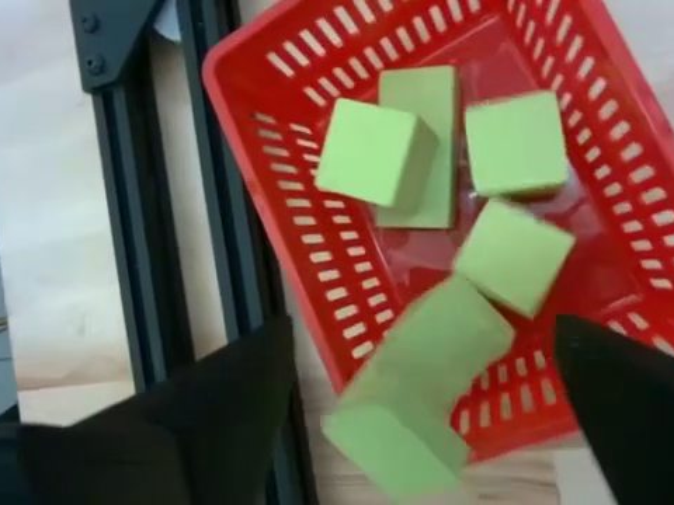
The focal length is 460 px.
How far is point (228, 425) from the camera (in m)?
0.073
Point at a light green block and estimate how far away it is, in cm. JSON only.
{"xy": [381, 142], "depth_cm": 14.3}
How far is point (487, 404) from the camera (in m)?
0.150
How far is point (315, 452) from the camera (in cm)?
20.4
